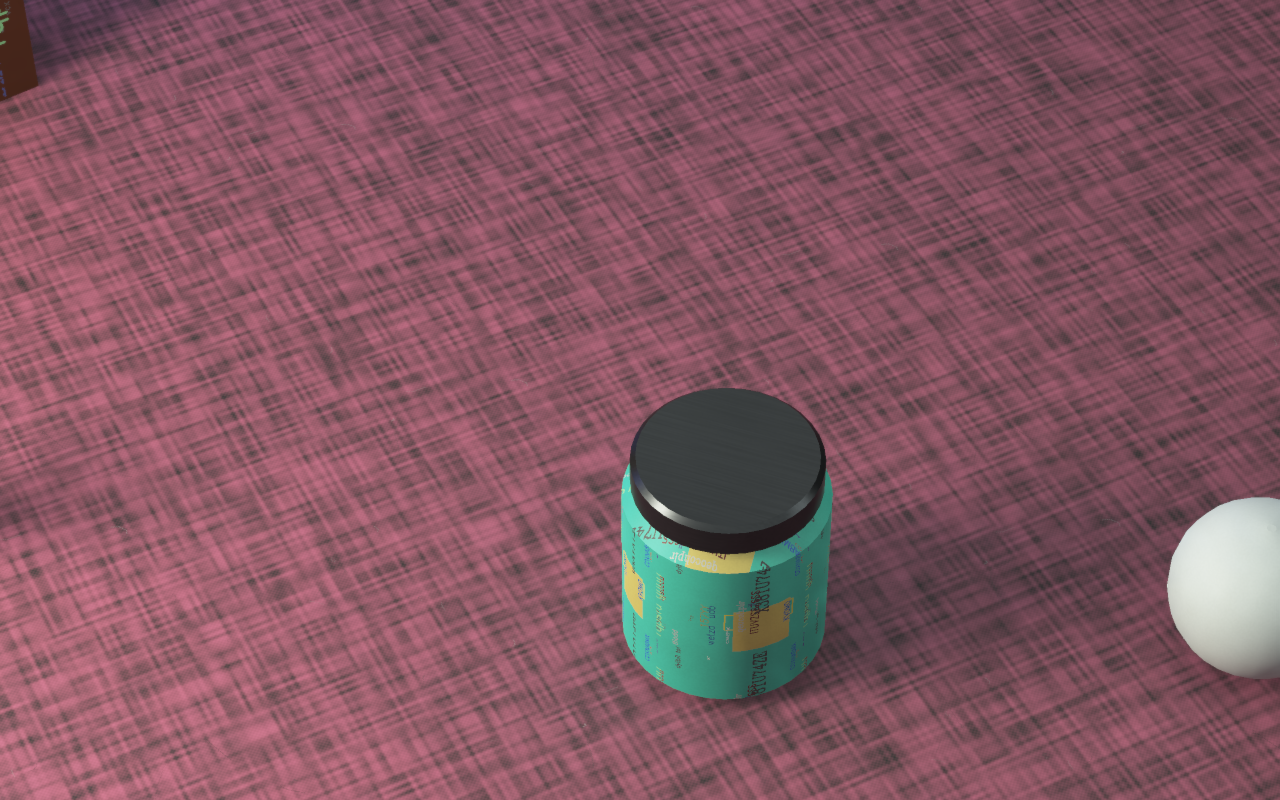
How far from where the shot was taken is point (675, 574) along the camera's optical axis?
1190mm

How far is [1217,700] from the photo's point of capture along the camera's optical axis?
1.241 metres

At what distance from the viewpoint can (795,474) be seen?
1.187 meters

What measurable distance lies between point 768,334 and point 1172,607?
22.4cm

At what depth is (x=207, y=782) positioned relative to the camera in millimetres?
1216

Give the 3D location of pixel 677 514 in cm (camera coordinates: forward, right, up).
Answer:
(117.4, 1.3, -4.0)

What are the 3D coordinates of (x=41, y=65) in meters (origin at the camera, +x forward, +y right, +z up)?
(1.484, -0.264, 0.148)

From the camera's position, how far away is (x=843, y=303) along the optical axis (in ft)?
4.534

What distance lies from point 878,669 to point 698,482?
0.119 metres

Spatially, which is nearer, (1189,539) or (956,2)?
(1189,539)

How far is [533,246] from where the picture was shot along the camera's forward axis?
4.610 feet

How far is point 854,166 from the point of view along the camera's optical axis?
4.719ft

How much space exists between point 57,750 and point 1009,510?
37.4 cm

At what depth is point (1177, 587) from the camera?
1.224m

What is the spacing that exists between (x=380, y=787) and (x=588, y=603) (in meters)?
0.114

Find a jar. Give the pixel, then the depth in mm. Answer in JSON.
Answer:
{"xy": [725, 543], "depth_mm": 1175}

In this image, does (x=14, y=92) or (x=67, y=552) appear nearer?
(x=67, y=552)

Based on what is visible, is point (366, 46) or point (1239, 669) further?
point (366, 46)
